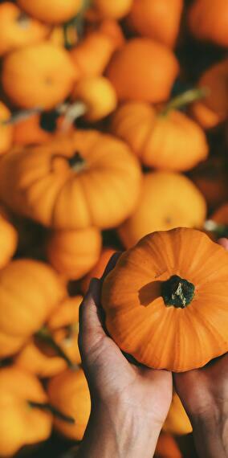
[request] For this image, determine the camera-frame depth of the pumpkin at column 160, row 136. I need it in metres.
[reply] 0.761 metres
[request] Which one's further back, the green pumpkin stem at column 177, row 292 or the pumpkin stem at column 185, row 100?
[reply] the pumpkin stem
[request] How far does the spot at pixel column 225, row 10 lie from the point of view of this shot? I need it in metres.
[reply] 0.824 metres
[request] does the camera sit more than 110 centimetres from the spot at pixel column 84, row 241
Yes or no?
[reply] no
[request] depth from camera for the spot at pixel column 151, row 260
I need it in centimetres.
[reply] 55.4 centimetres
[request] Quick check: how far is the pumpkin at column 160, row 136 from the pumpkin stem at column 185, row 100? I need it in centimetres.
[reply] 4.6 centimetres
